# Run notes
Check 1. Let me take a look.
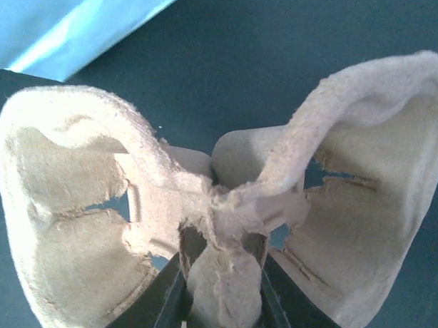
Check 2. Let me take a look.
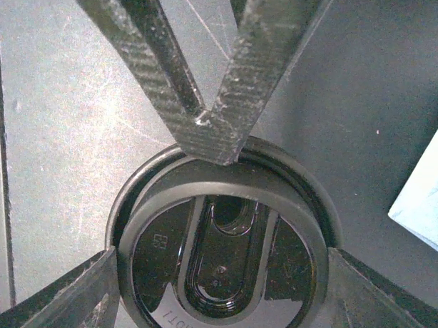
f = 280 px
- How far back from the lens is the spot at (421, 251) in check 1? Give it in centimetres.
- 21.0 cm
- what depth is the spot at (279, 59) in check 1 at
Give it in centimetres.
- 23.9 cm
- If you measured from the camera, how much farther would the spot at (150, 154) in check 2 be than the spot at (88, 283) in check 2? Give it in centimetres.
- 12.7 cm
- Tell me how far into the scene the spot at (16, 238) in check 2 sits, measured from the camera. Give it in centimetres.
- 19.9 cm
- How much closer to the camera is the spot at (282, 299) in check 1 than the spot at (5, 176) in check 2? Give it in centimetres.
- 13.1 cm
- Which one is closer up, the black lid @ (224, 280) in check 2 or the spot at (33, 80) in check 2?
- The black lid @ (224, 280) in check 2
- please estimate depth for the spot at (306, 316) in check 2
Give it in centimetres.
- 9.0 cm
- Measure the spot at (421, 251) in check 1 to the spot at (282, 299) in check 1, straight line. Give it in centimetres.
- 20.3 cm
